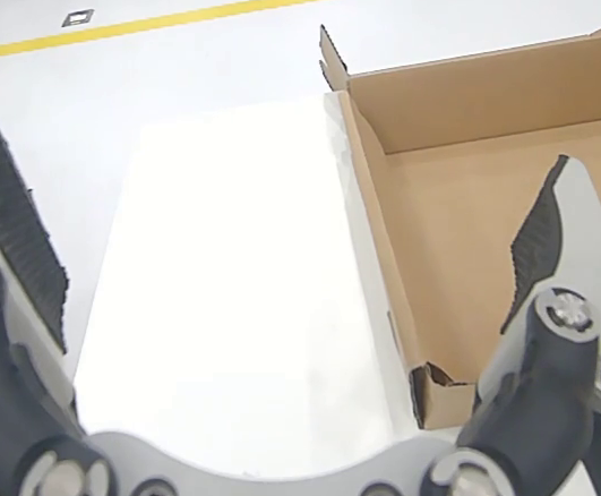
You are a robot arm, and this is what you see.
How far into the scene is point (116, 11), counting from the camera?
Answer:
2.073 metres
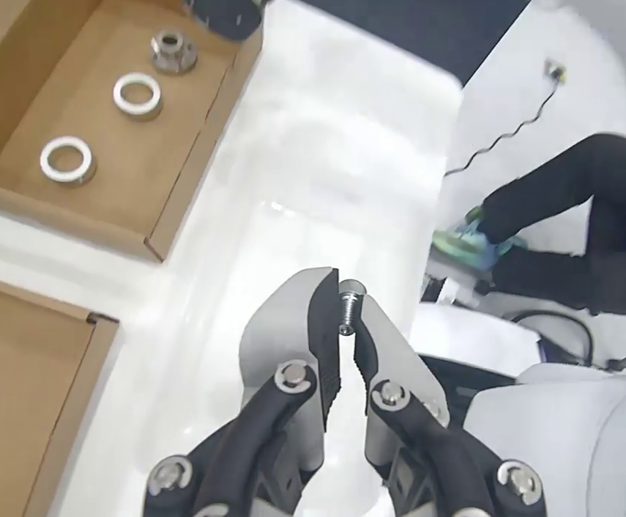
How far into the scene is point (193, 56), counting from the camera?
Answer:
0.458 metres
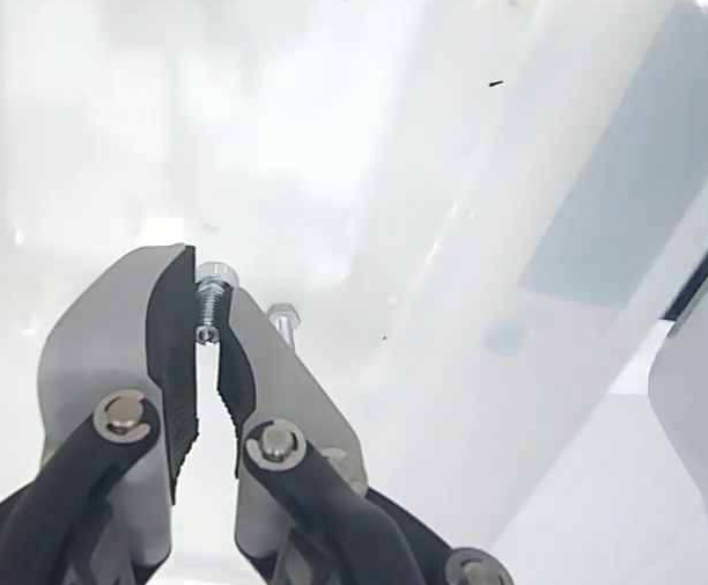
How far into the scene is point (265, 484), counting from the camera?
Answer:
0.082 metres
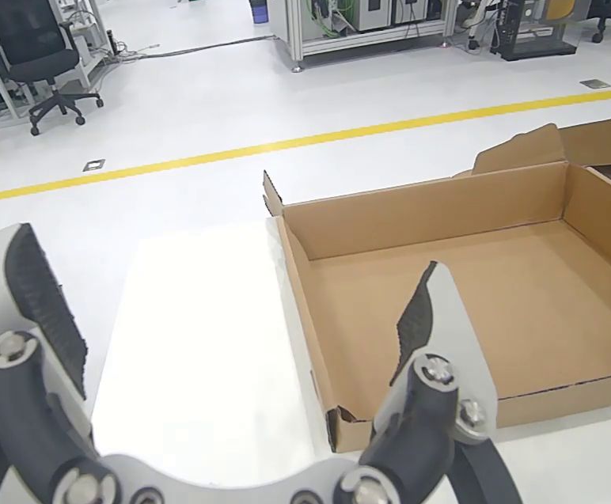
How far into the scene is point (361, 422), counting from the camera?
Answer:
0.243 metres
